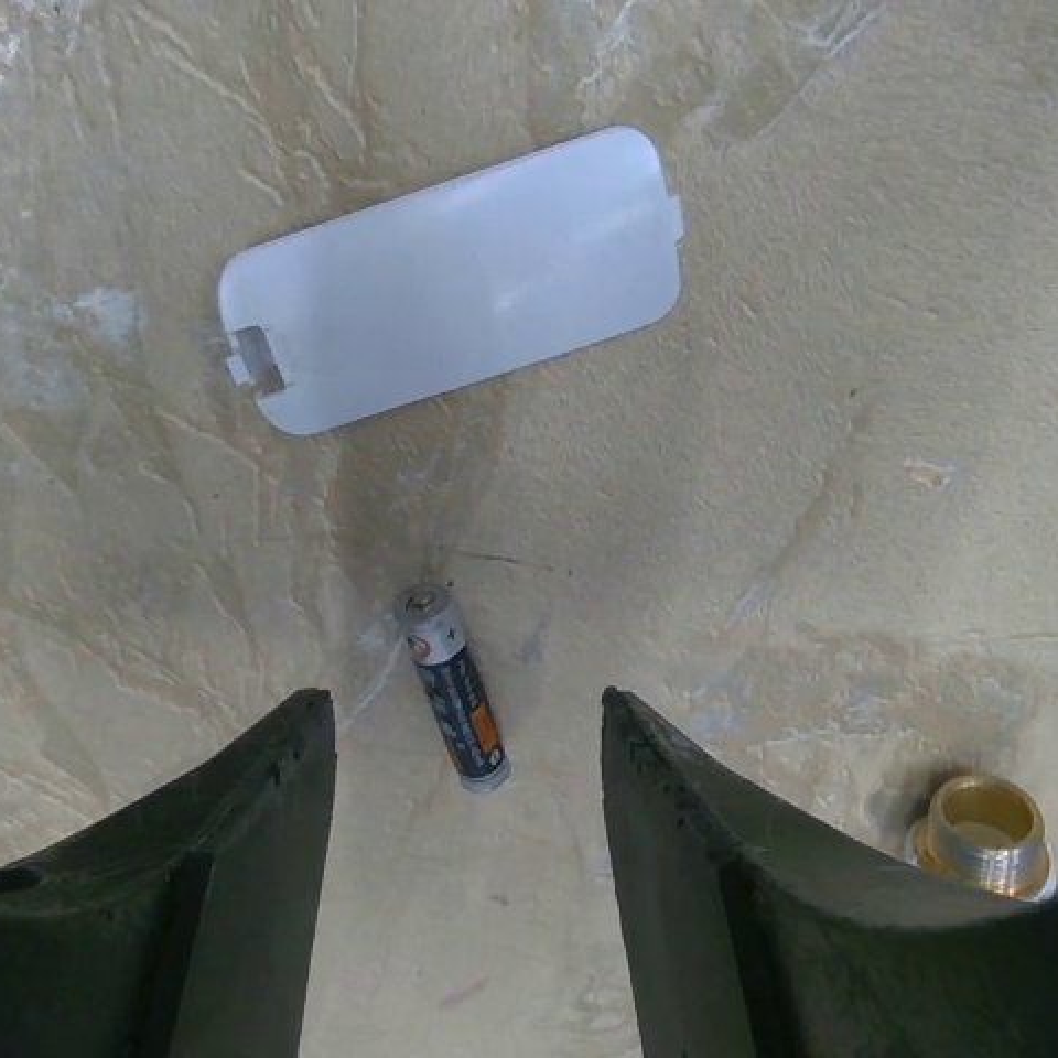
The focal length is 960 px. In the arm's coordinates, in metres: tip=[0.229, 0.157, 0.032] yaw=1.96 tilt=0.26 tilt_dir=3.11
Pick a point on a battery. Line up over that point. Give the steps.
Battery: pixel (455, 717)
Where the gripper would land: (461, 658)
Offset right in the picture: about -0.002 m
Offset up in the picture: about -0.012 m
Picture right, in the arm's axes = (cos(yaw), sin(yaw)) = (cos(1.96), sin(1.96)) = (-0.379, 0.925)
Picture up, in the arm's axes = (-sin(yaw), cos(yaw)) = (-0.925, -0.379)
Move = offset right * picture right + offset up * picture up = -0.002 * (-0.379, 0.925) + (-0.012) * (-0.925, -0.379) = (0.012, 0.003) m
New position = tip + move = (0.229, 0.157) + (0.012, 0.003) = (0.241, 0.160) m
Distance to move = sqrt(0.012^2 + 0.003^2) = 0.012 m
Lined up to begin with (within 0.02 m)? 0.012 < 0.02, so yes
